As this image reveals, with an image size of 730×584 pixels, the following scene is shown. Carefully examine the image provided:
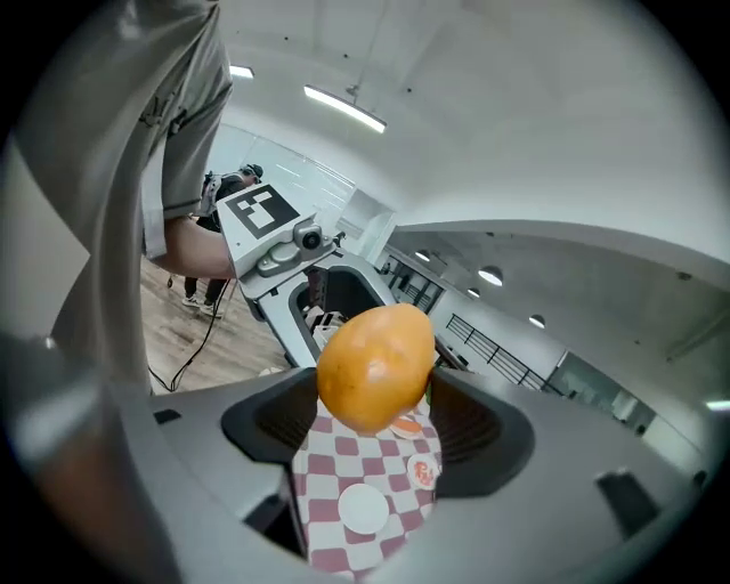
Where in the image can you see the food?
(376, 366)

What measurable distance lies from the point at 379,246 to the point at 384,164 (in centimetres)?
172.5

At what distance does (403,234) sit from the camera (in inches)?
240.50

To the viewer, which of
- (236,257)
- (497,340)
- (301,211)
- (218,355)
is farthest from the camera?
(497,340)

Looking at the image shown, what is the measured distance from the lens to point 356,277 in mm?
177

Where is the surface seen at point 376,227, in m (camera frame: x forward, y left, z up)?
(3.682, -0.176, 1.339)

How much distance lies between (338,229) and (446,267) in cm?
425.6

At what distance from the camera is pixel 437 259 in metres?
5.76

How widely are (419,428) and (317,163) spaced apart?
3.95m

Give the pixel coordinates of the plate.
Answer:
(363, 510)

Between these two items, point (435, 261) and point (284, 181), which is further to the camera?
point (435, 261)

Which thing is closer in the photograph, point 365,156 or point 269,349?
point 269,349

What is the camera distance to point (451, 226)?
198.5 centimetres

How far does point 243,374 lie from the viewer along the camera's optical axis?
118.6 centimetres

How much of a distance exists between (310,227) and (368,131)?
3.89 meters

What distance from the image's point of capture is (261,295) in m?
0.14

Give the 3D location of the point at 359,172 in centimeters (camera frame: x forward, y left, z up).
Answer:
(306.1, 18.4, 230.3)

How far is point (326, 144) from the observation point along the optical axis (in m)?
2.73

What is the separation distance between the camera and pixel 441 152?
8.640 ft
